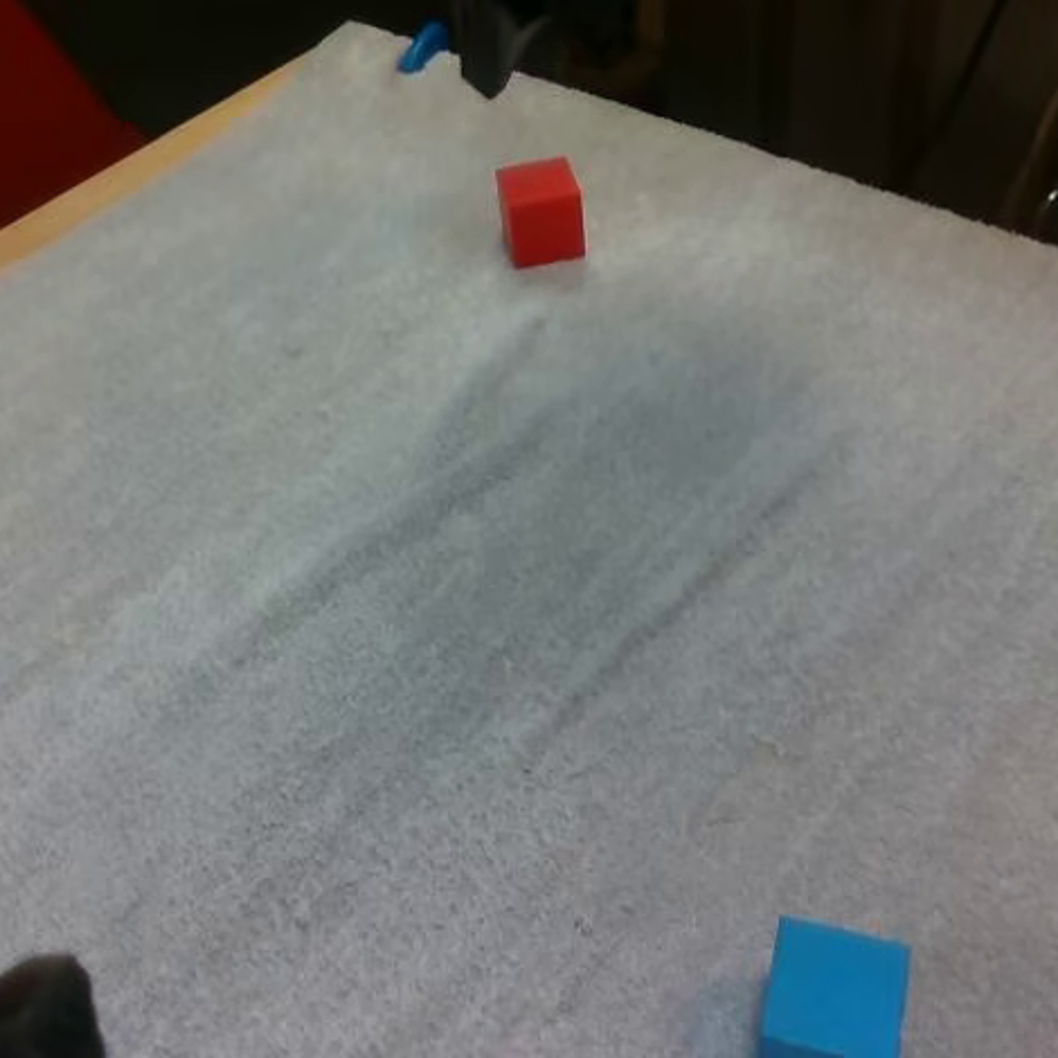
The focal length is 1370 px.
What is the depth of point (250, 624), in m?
0.520
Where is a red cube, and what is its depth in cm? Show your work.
Position in the image: (541, 214)
Endpoints: (535, 160), (549, 265)
Apparent size = sqrt((549 - 535)^2 + (265 - 160)^2) = 106 px
True size: about 5.0 cm
Distance = focal length * true size / apparent size = 1370 * 5.0 / 106 = 64.6 cm
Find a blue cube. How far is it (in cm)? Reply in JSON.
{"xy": [836, 993], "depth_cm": 38.3}
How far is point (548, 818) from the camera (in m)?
0.450
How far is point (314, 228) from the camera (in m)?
0.693
